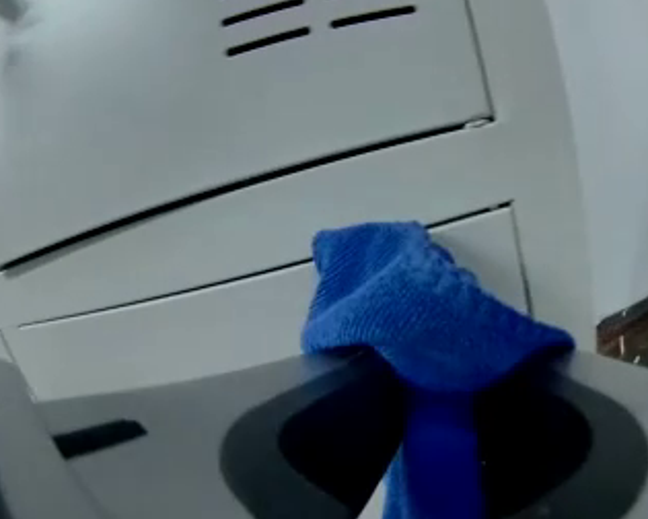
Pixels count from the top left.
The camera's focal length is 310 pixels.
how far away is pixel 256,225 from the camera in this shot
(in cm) It's about 11.4 cm away.
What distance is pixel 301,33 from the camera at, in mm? Roughly 89 mm from the viewpoint.
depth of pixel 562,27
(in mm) I'd say 379 mm.
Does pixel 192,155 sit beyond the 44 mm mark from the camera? Yep.
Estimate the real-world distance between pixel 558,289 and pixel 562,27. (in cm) That's roughly 65.2 cm.
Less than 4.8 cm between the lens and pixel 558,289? Nope.
